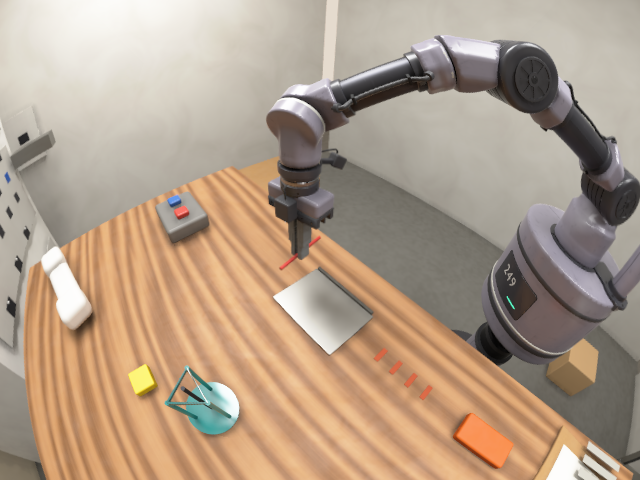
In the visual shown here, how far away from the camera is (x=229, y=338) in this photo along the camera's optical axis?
0.478 meters

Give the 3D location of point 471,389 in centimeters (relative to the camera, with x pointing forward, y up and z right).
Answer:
(40.2, -30.0, 30.4)

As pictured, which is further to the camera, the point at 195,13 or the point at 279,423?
the point at 195,13

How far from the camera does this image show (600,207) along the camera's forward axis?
0.289 meters

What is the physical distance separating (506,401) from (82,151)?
7.508 feet

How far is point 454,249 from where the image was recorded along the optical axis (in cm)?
179.0

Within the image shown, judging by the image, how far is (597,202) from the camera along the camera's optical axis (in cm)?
29.6

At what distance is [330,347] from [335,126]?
0.386 metres

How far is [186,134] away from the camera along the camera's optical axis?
5.468ft

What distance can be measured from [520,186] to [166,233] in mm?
2119

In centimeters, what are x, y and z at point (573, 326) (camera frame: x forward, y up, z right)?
(33.5, -17.9, 52.3)

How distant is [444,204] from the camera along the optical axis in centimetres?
209.1

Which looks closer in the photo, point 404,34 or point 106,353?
point 106,353

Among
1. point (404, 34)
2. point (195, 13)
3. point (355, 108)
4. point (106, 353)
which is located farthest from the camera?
point (404, 34)

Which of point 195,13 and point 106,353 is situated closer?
point 106,353

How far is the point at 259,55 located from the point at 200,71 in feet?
1.650

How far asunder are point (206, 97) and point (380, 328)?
1.912m

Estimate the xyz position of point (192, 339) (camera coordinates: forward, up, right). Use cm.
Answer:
(46.5, -20.4, -26.2)

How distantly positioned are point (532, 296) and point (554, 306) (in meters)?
0.057

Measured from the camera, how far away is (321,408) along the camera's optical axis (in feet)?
1.274

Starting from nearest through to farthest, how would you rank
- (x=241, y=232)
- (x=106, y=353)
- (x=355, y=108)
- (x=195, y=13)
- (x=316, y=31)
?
(x=355, y=108) → (x=106, y=353) → (x=241, y=232) → (x=195, y=13) → (x=316, y=31)

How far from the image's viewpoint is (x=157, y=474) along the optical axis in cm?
25.2

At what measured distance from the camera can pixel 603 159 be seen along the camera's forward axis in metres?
0.233
